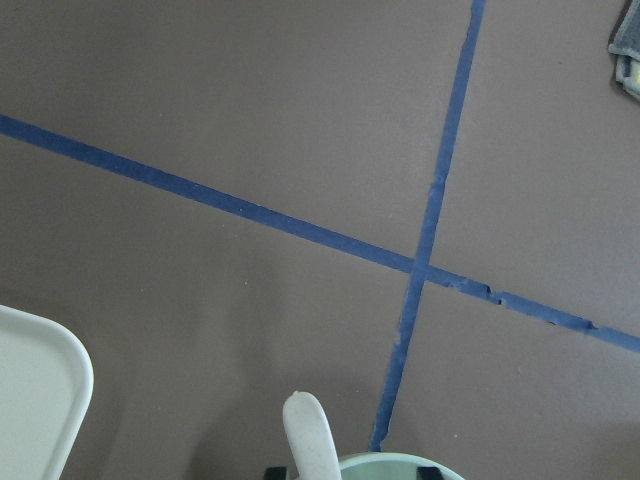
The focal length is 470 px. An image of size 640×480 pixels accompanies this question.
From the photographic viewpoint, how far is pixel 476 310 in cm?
31.2

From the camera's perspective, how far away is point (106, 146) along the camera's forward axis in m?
0.267

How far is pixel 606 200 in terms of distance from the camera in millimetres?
358

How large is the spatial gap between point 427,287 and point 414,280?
10 mm

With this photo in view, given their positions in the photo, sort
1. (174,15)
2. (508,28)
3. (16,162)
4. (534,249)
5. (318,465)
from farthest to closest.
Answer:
(508,28)
(534,249)
(174,15)
(16,162)
(318,465)

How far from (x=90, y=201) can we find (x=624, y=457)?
15.28 inches

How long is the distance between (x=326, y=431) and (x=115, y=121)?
207mm

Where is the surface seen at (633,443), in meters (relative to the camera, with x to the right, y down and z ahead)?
(0.222, 0.142, 0.327)

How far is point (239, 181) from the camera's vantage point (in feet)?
0.934

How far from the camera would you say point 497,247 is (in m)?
0.325

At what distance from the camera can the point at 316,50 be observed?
31.4 centimetres

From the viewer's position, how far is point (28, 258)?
0.246m

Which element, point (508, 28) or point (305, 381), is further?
point (508, 28)

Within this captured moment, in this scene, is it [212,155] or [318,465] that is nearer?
[318,465]

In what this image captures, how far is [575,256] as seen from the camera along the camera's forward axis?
342 mm

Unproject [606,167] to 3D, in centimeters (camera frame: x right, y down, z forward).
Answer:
(22.4, -5.9, 36.3)

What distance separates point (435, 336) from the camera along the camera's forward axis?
0.987 ft

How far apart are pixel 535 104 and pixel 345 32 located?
0.156 meters

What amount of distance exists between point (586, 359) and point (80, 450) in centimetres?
32.5

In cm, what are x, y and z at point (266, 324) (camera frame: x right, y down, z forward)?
(-3.2, 4.8, 27.4)

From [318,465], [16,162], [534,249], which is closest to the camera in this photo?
[318,465]

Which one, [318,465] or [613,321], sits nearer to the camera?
[318,465]

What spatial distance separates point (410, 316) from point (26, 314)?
217 millimetres
